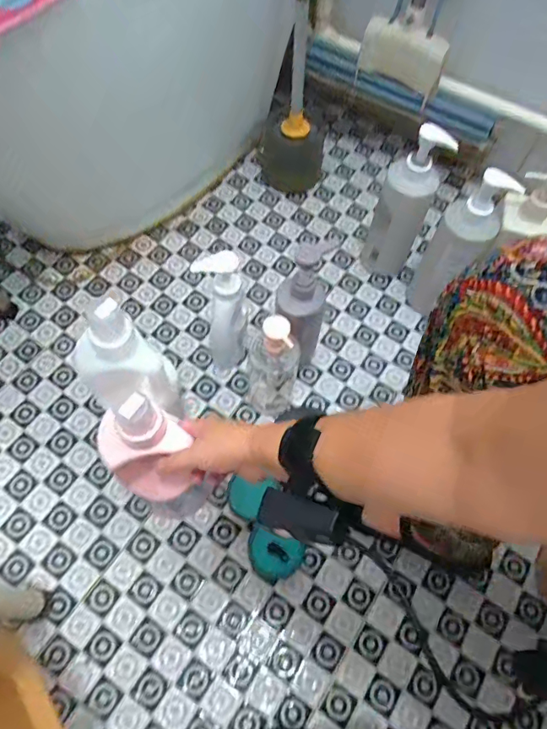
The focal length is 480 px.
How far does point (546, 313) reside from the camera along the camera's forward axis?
30.1 cm

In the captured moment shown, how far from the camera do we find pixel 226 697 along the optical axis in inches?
22.02

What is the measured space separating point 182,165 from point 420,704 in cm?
93.8

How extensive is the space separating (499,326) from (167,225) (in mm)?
701

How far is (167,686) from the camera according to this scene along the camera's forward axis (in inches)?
22.15

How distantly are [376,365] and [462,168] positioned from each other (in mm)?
484

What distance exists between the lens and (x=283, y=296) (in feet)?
1.97

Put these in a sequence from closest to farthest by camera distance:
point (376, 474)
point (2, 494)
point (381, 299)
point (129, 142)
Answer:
1. point (376, 474)
2. point (2, 494)
3. point (381, 299)
4. point (129, 142)

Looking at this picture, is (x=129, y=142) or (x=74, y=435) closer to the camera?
(x=74, y=435)

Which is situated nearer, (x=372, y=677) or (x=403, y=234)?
(x=372, y=677)

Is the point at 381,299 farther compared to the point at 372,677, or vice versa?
the point at 381,299

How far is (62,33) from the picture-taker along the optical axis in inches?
30.91

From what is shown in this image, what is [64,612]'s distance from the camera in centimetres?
59.0

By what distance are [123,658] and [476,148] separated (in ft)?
3.18

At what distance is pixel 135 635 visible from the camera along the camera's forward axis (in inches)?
22.97

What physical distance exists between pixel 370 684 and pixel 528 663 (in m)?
0.20

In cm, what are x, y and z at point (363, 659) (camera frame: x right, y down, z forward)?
(10.9, 35.7, 58.2)

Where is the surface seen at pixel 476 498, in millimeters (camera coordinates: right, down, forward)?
(125, 83, 297)

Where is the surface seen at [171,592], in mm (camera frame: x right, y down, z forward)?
(-128, 288, 606)

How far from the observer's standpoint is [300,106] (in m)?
0.81

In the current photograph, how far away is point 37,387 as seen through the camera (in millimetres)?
729

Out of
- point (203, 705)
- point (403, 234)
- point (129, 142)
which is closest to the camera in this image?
point (203, 705)

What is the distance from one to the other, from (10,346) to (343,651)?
25.70 inches
